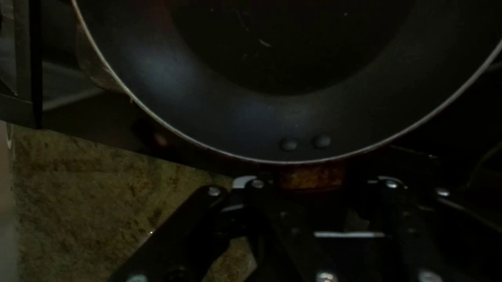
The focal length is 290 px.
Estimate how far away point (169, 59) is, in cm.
15.9
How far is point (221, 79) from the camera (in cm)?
17.0
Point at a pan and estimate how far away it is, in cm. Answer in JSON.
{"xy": [286, 81], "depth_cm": 17.0}
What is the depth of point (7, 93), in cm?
25.8
